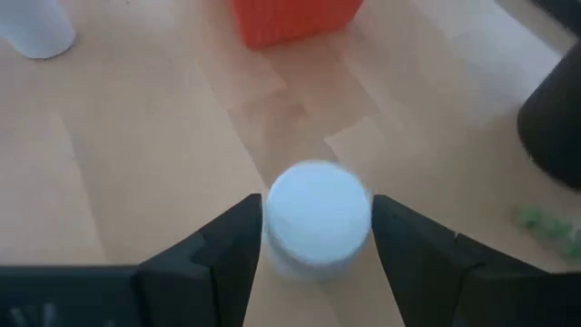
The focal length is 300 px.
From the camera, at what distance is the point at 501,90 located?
217 mm

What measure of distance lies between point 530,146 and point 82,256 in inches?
10.89

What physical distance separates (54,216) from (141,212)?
4.8 cm

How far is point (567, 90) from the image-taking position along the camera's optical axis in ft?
0.53

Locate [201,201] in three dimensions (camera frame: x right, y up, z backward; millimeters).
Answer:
(-51, -22, -169)

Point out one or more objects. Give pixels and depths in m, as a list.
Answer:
- plant (546, 225): 0.165 m

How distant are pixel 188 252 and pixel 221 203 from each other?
0.351ft

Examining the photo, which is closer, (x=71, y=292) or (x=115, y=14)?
(x=71, y=292)

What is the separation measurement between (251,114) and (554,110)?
18.3cm

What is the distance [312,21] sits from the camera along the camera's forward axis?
8.03 inches

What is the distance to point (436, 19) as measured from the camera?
0.25 m

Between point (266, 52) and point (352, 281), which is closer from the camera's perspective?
point (352, 281)

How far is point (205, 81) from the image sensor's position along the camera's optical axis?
20.9 cm

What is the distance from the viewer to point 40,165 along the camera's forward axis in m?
0.17

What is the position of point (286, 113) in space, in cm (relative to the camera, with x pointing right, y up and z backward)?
(-0.3, 3.4, -19.9)

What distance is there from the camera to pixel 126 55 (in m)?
0.22

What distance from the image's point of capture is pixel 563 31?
0.25 m

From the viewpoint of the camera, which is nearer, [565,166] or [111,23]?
[565,166]
